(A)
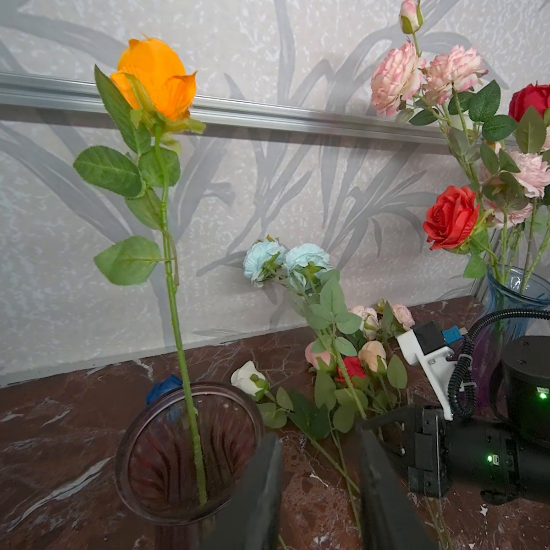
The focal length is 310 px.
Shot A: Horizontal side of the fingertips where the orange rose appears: left
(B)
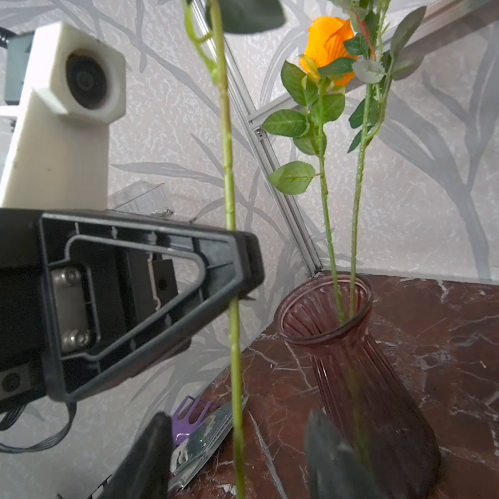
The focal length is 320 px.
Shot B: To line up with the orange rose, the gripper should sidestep right.
